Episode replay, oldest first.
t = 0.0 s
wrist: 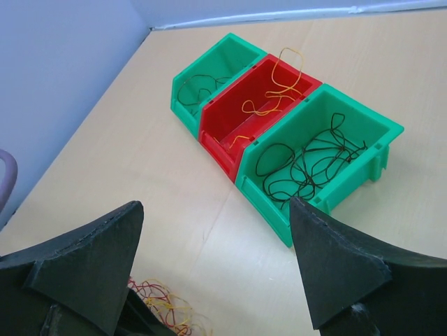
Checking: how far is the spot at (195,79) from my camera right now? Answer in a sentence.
In camera coordinates, the spot at (195,79) has a depth of 521 millimeters.
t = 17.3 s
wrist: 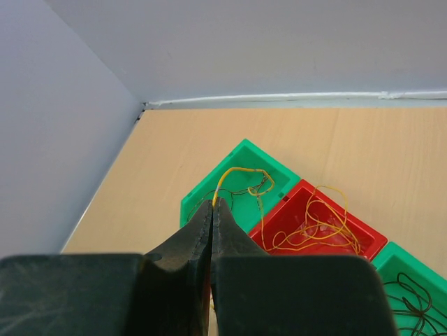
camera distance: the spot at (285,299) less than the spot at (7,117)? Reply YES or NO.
YES
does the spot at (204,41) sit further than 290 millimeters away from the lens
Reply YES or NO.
YES
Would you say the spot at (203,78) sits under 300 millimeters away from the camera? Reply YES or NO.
NO
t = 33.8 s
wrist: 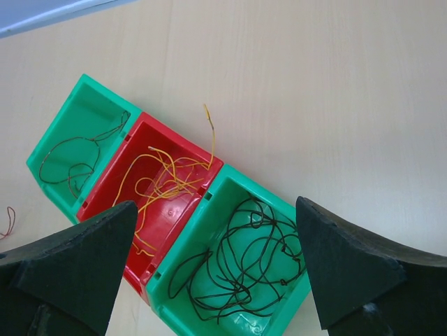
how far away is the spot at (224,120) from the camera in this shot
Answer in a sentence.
The range from the camera to the spot at (224,120) is 364 millimeters.
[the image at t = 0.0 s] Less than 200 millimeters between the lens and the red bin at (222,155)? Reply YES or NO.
NO
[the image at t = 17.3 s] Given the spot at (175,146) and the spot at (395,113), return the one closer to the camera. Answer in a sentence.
Of the spot at (175,146) and the spot at (395,113), the one in front from the camera's view is the spot at (395,113).
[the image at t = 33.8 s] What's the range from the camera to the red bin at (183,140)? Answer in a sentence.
In camera coordinates, the red bin at (183,140) has a depth of 284 millimeters.
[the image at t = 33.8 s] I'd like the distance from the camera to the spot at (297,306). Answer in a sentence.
The range from the camera to the spot at (297,306) is 216 millimeters.
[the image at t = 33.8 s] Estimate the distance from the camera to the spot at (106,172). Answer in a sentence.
The distance between the lens and the spot at (106,172) is 309 millimeters.
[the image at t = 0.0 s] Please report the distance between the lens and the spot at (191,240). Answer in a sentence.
The depth of the spot at (191,240) is 417 millimeters.
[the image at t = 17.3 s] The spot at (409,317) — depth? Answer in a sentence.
The spot at (409,317) appears at a camera distance of 297 millimeters.
